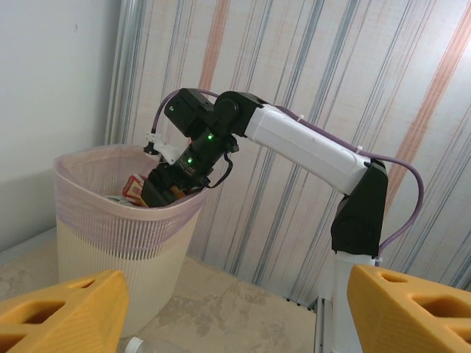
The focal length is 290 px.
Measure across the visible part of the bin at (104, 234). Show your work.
Actual size ≈ 25.1 cm
Opposite edges: (55, 216), (182, 259)
Size in pixels = √((182 − 55)² + (259 − 216)²) = 134 px
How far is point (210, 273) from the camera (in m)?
0.787
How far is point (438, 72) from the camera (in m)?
0.604
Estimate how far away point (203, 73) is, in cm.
76.2
